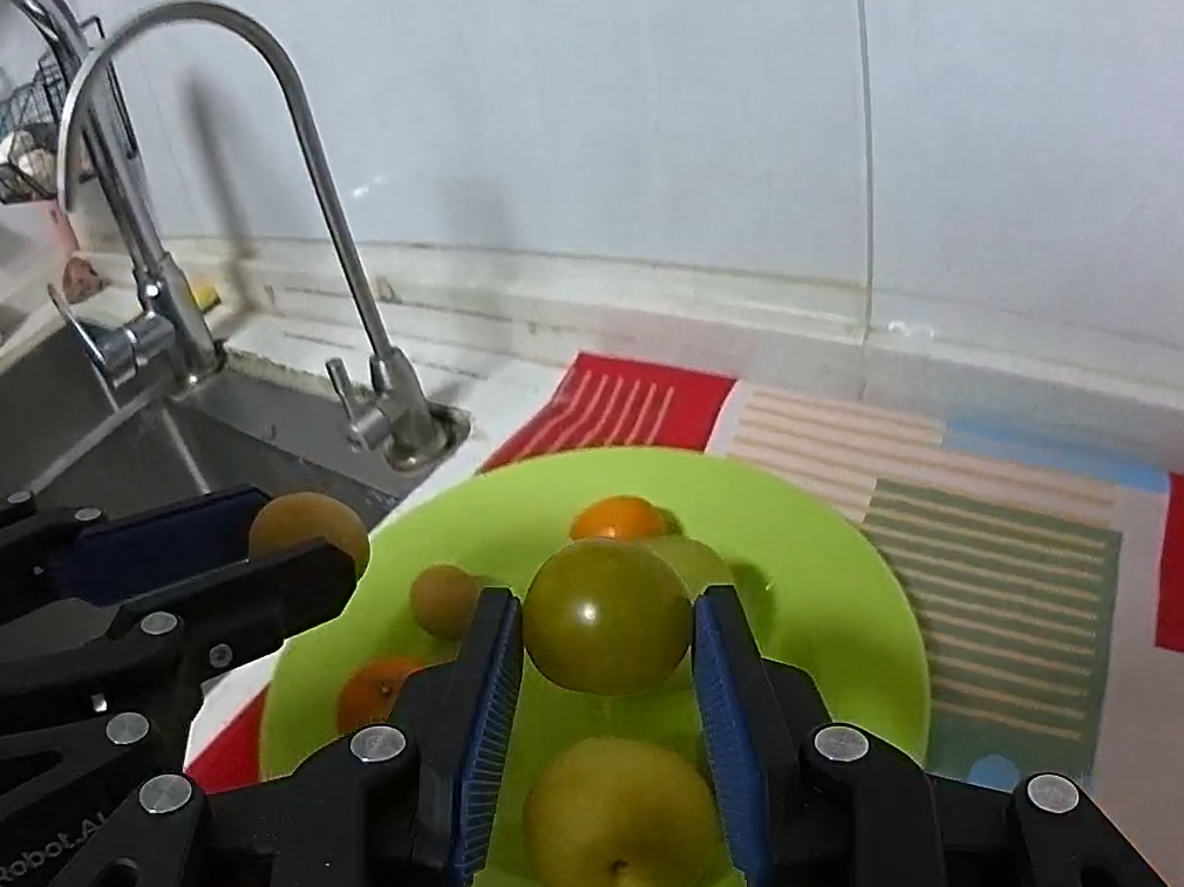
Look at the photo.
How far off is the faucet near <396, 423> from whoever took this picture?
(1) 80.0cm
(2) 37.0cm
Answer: (2) 37.0cm
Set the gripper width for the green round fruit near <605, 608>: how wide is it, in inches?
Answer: 1.1in
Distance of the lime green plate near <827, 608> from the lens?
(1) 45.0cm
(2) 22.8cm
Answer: (2) 22.8cm
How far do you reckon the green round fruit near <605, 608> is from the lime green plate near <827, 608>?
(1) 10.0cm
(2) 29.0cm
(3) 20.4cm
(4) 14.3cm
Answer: (4) 14.3cm
